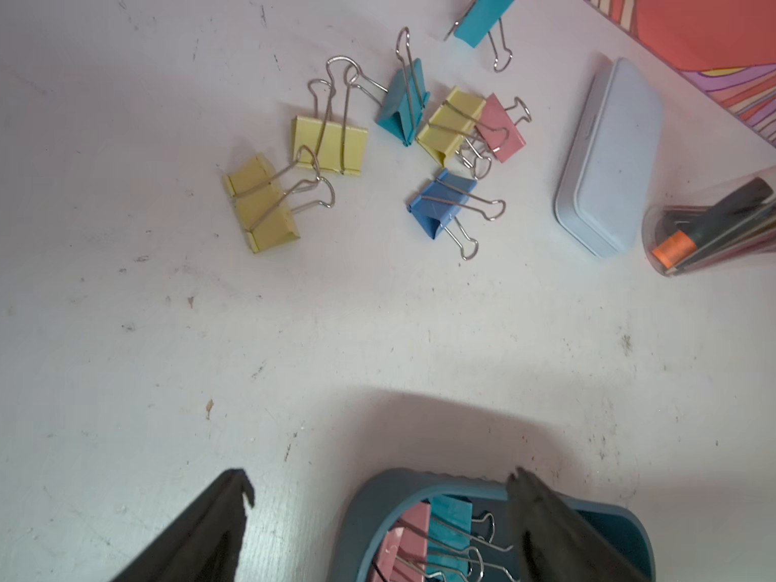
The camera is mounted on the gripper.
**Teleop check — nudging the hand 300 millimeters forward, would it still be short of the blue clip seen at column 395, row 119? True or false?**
false

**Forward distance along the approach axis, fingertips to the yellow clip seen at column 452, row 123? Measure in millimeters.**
242 millimeters along the approach axis.

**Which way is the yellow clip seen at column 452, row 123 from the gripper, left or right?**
Going by the photo, right.

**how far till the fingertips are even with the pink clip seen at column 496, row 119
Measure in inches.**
Estimated 10.6 inches.

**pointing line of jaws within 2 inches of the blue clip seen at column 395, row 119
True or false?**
false

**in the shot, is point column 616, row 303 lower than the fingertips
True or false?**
False.

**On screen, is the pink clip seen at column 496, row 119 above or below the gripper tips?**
The pink clip seen at column 496, row 119 appears above the gripper tips in the frame.

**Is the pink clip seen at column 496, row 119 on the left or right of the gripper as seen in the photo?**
Pretty sure it's right.

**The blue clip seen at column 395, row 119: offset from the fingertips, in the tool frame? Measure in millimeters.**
The TCP reaches the blue clip seen at column 395, row 119 after a tool-frame translation of 17 millimeters to the right, 85 millimeters up and 237 millimeters forward.

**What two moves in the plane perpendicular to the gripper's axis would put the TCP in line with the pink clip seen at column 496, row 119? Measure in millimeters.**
The in-plane displacement from the gripper axis to the pink clip seen at column 496, row 119 amounts to 107 millimeters to the right and 85 millimeters up.

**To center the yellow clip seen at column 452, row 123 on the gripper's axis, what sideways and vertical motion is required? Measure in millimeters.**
You'd move 63 millimeters to the right and 82 millimeters up.

